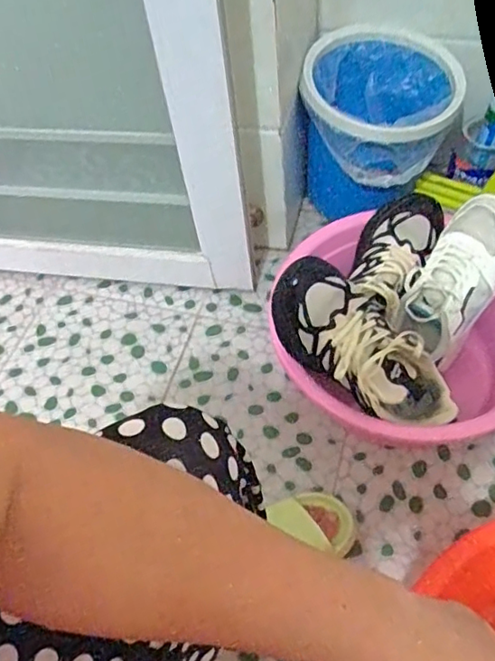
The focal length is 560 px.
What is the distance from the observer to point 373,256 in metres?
0.844

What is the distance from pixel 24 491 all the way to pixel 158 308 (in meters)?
0.814

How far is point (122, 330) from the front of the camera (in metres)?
1.032

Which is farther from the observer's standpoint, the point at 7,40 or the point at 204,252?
the point at 204,252

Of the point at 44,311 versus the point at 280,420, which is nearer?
the point at 280,420

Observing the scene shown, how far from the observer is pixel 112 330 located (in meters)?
1.034

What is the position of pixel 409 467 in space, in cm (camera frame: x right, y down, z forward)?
(23.9, 20.1, 82.6)

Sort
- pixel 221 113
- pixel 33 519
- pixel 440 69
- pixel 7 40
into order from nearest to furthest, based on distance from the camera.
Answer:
pixel 33 519 → pixel 7 40 → pixel 221 113 → pixel 440 69

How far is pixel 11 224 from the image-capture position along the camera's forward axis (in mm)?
1019

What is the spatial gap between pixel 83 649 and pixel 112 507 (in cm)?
11.7

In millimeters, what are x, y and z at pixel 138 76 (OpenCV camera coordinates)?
(-141, -330, 722)

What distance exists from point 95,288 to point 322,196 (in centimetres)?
48.5

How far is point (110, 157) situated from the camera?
0.847 metres

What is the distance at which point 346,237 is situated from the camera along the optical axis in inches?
35.90

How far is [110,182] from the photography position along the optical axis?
89.6 centimetres

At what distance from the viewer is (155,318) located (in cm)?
104.1

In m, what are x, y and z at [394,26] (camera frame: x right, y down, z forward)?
(0.257, -0.532, 0.971)

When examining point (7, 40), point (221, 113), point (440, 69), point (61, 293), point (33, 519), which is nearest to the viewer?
point (33, 519)

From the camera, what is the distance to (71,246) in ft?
3.404

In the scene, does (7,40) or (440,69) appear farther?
(440,69)

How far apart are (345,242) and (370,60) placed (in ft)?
1.155

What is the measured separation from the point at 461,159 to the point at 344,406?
0.601 metres

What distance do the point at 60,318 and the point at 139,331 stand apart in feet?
0.515
